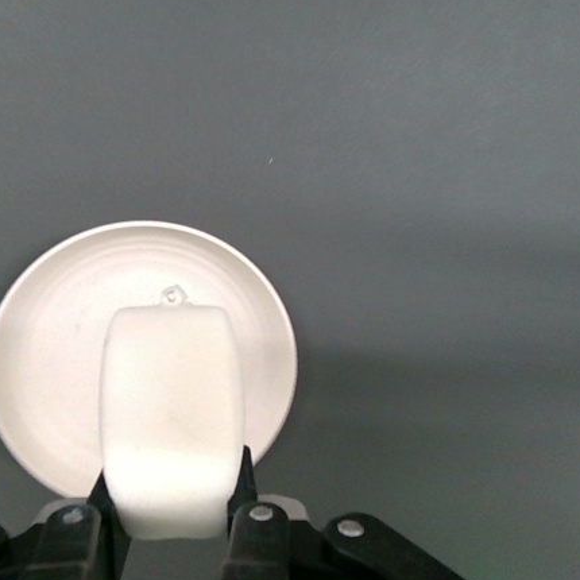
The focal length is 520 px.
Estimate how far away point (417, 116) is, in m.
0.35
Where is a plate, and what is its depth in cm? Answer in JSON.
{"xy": [43, 375], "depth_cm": 34.2}
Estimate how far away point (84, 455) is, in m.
0.36
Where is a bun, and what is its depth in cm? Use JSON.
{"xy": [170, 424], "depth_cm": 12.7}
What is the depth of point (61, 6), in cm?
30.3
